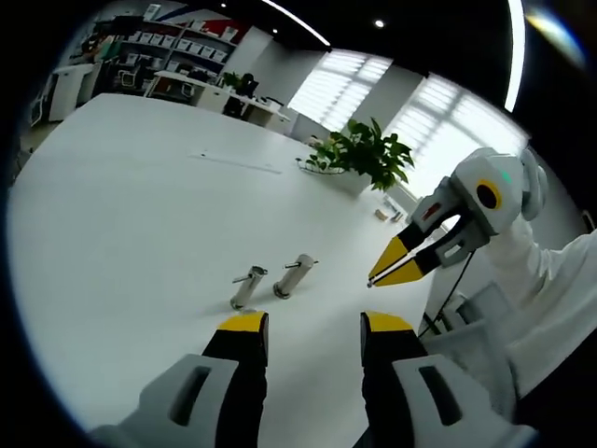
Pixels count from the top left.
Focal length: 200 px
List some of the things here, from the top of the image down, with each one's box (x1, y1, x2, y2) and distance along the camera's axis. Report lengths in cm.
1. white window blind: [288, 50, 391, 131]; 282.9 cm
2. white desk: [144, 71, 290, 133]; 191.7 cm
3. green potted plant: [222, 72, 242, 91]; 224.9 cm
4. black office chair: [223, 73, 258, 119]; 294.3 cm
5. white window blind: [384, 76, 528, 198]; 187.0 cm
6. green potted plant: [303, 119, 414, 195]; 80.2 cm
7. silver metal cylinder: [273, 254, 318, 300]; 23.6 cm
8. silver metal cylinder: [230, 266, 268, 310]; 17.0 cm

